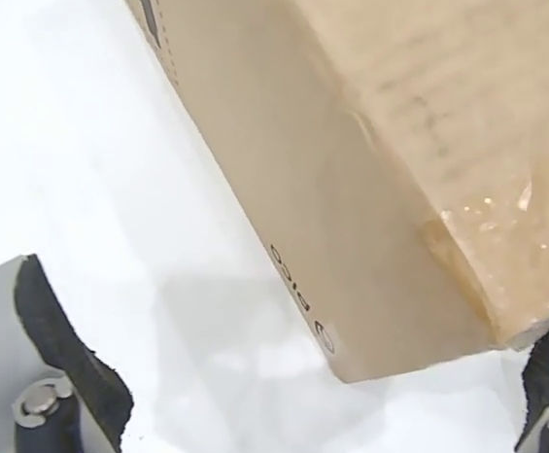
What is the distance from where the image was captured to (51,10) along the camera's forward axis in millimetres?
308

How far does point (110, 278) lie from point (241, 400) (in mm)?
96

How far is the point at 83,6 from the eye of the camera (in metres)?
0.311

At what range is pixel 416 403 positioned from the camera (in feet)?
0.788

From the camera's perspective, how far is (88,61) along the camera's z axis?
0.298 metres

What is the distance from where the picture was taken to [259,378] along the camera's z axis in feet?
0.784

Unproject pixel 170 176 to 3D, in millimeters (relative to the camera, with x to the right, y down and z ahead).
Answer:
(-60, -28, 276)

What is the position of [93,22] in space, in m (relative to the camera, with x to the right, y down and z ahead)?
(-0.114, -0.128, 0.308)

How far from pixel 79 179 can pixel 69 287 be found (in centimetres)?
6.3

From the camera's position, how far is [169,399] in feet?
0.763

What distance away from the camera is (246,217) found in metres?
0.269

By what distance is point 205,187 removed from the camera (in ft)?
0.903

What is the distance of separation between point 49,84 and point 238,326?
0.185m

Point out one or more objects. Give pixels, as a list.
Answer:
- box (473, 39)
